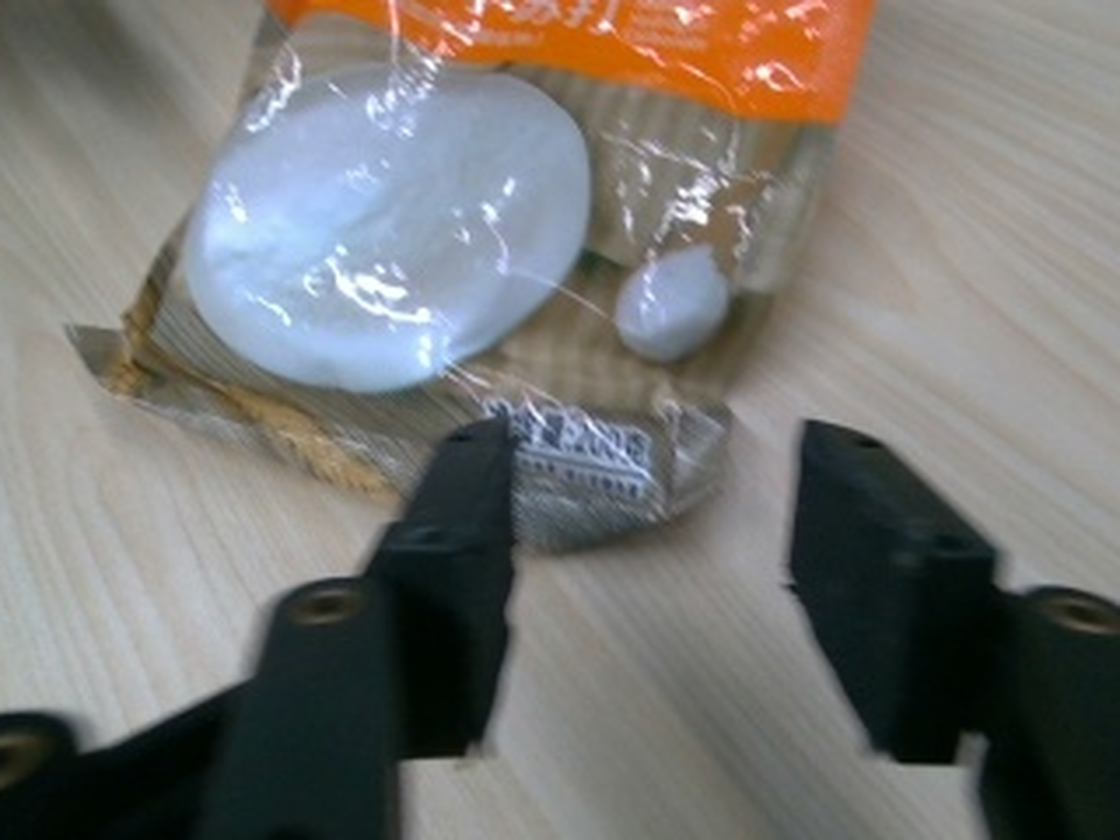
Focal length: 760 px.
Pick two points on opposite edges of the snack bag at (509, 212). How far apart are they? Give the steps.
Actual size ≈ 12.7 cm
Opposite edges: (233, 127), (771, 294)
Apparent size = √((771 − 233)² + (294 − 127)²) = 563 px
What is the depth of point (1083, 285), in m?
0.174
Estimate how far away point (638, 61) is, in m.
0.175
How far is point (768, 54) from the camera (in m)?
0.168
